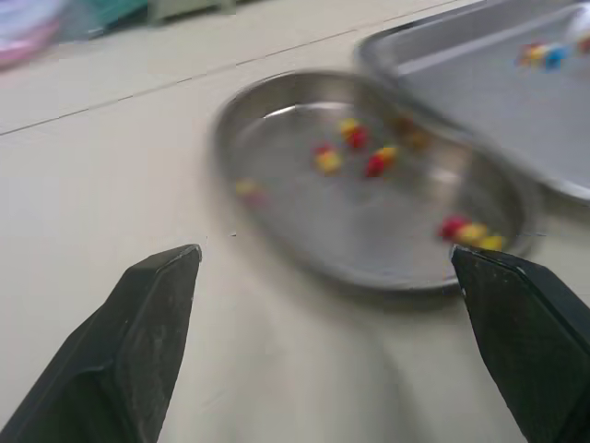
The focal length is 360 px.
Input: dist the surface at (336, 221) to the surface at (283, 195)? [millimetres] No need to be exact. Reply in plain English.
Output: Roughly 33 mm in a straight line.
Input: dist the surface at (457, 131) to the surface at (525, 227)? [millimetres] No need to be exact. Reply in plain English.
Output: Roughly 65 mm in a straight line.
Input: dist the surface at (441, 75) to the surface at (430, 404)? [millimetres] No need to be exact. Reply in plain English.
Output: Roughly 243 mm in a straight line.
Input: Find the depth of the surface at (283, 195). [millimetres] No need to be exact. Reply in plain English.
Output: 193 mm.
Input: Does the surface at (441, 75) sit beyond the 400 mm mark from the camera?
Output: No
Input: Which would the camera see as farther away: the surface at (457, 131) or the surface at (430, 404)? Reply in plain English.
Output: The surface at (457, 131) is further.
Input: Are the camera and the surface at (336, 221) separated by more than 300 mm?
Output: No
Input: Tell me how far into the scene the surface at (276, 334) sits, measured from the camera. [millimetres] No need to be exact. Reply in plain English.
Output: Close to 139 mm.
